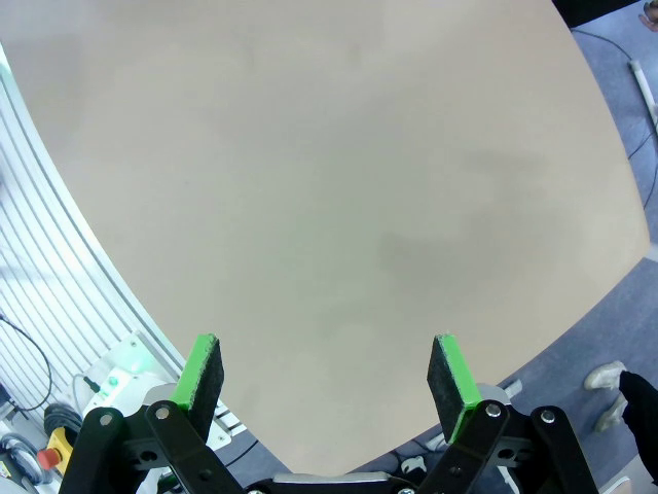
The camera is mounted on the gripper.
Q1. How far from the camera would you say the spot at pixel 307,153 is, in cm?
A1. approximately 35.9 cm

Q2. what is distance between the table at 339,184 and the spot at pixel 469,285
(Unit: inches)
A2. approximately 7.2 in

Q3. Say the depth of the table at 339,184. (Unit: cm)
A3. approximately 36.8 cm

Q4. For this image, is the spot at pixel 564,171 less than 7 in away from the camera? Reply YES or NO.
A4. NO

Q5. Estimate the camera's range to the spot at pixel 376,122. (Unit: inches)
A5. approximately 14.0 in

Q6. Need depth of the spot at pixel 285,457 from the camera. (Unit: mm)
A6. approximately 442 mm

